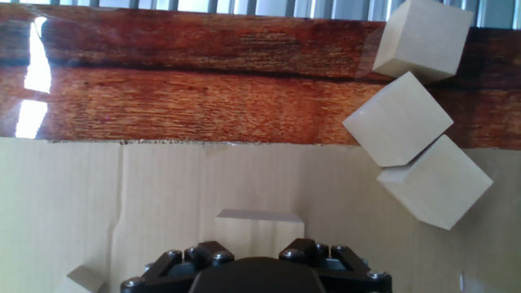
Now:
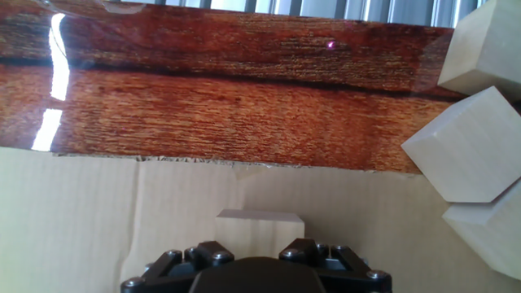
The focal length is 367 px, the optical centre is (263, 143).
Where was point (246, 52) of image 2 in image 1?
[210, 48]
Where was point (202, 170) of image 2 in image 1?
[177, 150]
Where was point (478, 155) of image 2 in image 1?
[396, 128]
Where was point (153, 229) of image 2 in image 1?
[138, 201]
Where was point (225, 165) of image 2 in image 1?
[196, 145]
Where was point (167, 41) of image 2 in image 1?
[141, 40]
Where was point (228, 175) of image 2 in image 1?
[199, 153]
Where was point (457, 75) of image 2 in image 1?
[383, 62]
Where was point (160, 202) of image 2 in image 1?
[143, 178]
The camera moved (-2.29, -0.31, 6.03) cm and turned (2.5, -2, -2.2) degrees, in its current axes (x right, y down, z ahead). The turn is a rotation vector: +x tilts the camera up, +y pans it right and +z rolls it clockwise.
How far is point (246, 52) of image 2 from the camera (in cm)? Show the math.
Match in image 1: (210, 48)
Lens distortion: small
Without the rotation = (210, 48) rotated by (-2.5, 2, 2.2) degrees = (227, 64)
Shift in x = 227 - 246 = -19 px
Pixels from centre = 227 - 263 = -36 px
Depth = (focal length * move right - pixels from centre * move ahead) / shift = (367 * (-2.29) - (-36) * 6.03) / (-19) = (-840.43 - (-217.08)) / (-19) = -623.35 / (-19) = 32.8 cm
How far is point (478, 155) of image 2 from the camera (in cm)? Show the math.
Match in image 1: (396, 128)
Lens distortion: small
Without the rotation = (396, 128) rotated by (-2.5, 2, 2.2) degrees = (411, 149)
Shift in x = 411 - 478 = -67 px
Pixels from centre = 411 - 263 = 148 px
Depth = (focal length * move right - pixels from centre * move ahead) / shift = (367 * (-2.29) - 148 * 6.03) / (-67) = (-840.43 - 892.44) / (-67) = -1732.87 / (-67) = 25.9 cm
